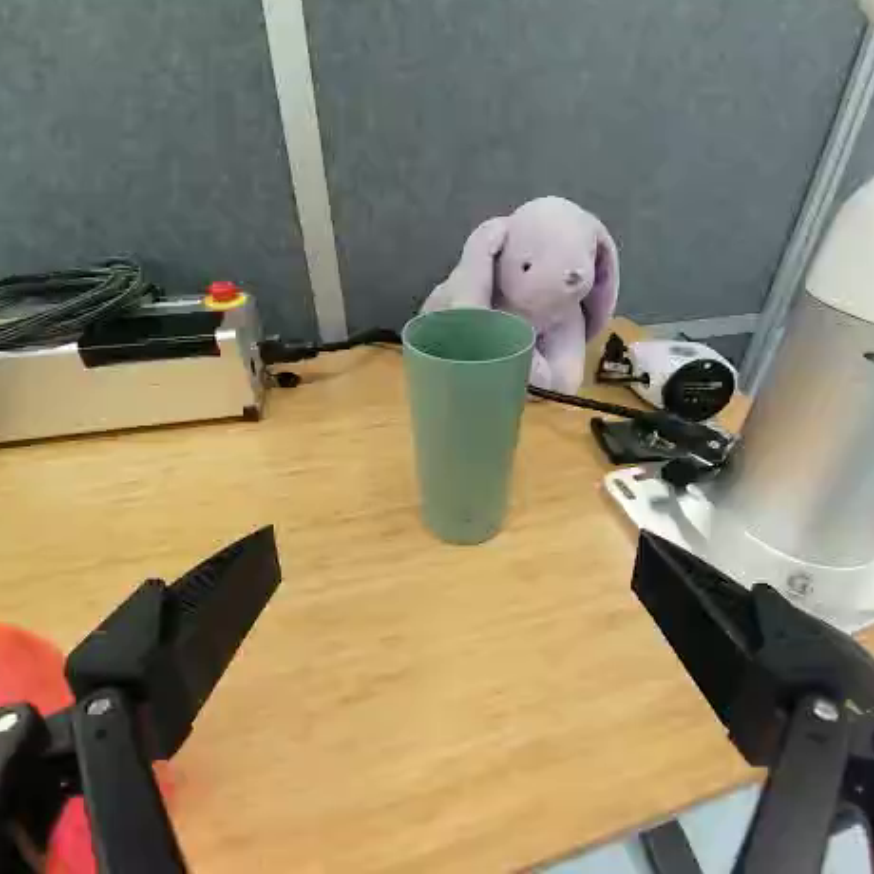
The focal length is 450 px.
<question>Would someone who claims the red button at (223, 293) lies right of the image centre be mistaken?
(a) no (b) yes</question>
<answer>(b)</answer>
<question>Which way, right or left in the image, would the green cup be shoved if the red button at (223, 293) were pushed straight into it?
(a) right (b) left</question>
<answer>(a)</answer>
